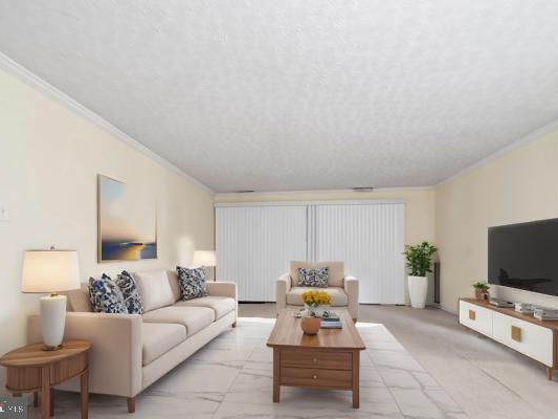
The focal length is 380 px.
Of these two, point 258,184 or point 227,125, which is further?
point 258,184

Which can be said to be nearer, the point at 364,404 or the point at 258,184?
the point at 364,404

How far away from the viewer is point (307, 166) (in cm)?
584

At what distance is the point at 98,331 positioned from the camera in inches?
109

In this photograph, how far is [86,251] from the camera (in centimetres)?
368

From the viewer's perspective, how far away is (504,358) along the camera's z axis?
403cm

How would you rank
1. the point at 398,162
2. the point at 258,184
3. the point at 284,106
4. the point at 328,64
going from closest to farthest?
the point at 328,64, the point at 284,106, the point at 398,162, the point at 258,184

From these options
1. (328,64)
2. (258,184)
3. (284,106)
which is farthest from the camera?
(258,184)

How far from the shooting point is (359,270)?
790cm

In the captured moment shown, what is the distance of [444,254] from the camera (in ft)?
23.4

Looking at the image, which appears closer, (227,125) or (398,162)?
(227,125)

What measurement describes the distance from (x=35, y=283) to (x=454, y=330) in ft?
16.8

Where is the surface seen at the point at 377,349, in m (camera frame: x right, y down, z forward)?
(1.13, 1.61, 4.35)

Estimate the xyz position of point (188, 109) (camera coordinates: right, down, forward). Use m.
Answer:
(-0.85, -0.95, 3.55)

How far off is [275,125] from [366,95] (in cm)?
108

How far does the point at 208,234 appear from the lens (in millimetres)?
7993

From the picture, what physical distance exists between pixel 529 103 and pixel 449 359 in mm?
2632

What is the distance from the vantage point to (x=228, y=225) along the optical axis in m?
8.33

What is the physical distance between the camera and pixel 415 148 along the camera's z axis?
495cm

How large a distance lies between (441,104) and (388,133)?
3.02ft

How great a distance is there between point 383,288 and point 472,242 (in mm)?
2389

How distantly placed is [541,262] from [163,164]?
4.86 m

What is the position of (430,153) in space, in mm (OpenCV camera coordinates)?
(2086, -771, 5209)
